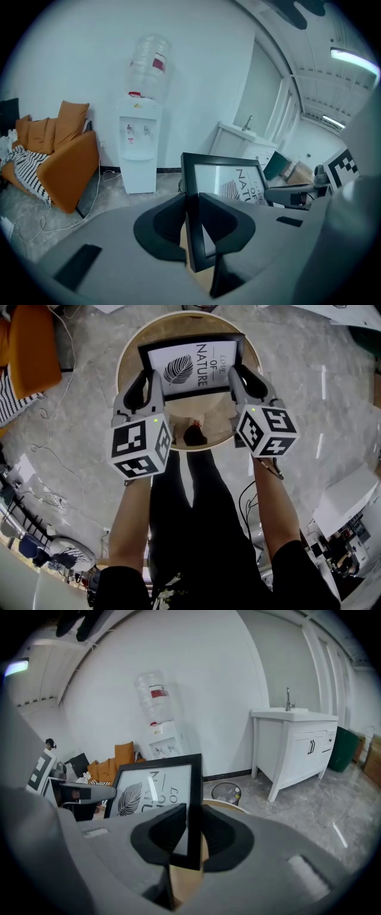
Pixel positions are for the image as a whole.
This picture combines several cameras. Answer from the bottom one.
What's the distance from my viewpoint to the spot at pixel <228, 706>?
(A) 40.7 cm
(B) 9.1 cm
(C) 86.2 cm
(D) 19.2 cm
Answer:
C
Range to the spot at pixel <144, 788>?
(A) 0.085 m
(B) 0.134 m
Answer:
B
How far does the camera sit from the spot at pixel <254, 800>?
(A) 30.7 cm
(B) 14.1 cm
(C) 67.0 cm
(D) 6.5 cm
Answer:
C
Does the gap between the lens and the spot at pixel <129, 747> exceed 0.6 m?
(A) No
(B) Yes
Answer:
B
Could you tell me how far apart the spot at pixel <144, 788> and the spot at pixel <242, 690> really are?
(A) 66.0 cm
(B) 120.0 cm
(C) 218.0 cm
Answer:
B
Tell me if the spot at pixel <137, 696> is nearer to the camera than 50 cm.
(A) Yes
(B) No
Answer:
B
